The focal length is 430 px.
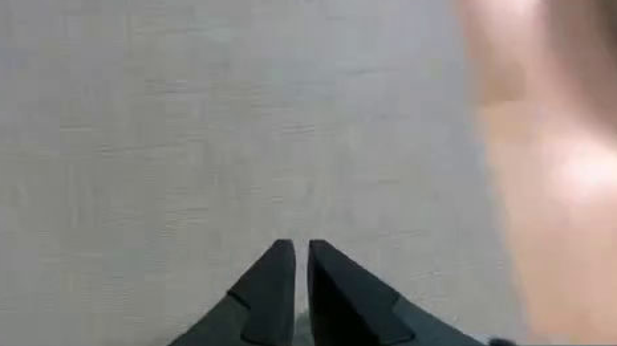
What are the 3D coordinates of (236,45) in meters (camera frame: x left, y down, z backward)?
(0.037, -0.064, -0.217)

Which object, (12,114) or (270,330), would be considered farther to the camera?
(12,114)

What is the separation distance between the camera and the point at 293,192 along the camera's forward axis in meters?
0.204

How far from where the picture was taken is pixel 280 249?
0.322 feet

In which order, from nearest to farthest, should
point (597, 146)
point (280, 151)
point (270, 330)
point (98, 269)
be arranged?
1. point (270, 330)
2. point (98, 269)
3. point (280, 151)
4. point (597, 146)

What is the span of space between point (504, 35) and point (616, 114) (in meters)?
0.077

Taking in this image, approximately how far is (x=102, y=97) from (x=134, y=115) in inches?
0.69

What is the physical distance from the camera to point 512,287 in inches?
8.52

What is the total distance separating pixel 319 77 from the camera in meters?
0.222

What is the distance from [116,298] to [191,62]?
0.116 m

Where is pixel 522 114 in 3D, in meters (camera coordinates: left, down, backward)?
(-0.115, -0.031, -0.244)

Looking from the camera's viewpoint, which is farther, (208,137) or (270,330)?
(208,137)

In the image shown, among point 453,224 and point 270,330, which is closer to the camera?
point 270,330

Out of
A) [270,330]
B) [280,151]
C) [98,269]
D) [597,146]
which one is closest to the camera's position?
[270,330]

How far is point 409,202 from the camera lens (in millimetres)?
216

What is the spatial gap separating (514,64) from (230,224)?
0.593 ft

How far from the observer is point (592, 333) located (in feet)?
0.720

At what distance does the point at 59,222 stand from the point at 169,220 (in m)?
0.047

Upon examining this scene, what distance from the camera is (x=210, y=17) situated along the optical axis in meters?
0.218

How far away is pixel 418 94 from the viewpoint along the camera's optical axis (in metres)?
0.232

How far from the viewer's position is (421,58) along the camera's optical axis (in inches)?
9.39

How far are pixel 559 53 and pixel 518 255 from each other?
0.399 feet

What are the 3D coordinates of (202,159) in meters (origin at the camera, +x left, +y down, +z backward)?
(0.050, -0.006, -0.199)
